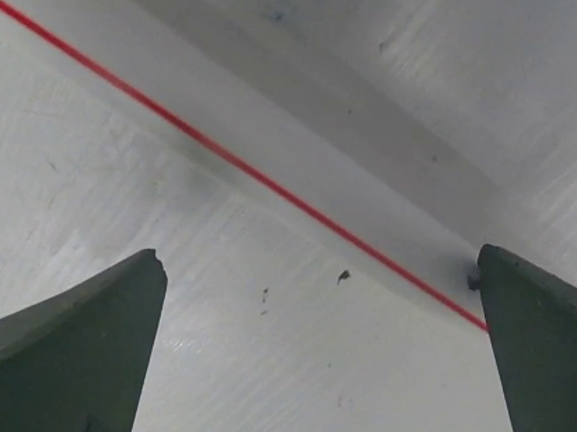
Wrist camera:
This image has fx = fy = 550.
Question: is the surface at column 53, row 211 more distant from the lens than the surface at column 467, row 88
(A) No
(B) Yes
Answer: B

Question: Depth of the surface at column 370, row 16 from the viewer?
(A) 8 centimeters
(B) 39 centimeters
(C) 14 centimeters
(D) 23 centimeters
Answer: C

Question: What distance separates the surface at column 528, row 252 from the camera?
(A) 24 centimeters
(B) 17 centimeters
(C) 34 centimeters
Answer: B

